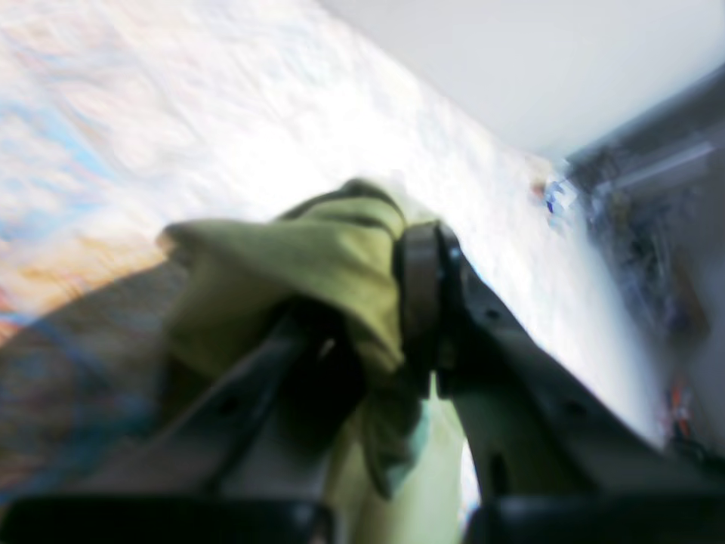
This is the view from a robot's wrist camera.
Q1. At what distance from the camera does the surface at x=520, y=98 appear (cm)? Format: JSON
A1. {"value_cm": 78.4}

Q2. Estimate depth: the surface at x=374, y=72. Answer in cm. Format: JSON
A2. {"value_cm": 60.3}

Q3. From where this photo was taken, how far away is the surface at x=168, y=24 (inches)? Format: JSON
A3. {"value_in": 15.0}

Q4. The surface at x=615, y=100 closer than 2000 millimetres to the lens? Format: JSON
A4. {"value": true}

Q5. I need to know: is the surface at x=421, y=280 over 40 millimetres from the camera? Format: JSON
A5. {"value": true}

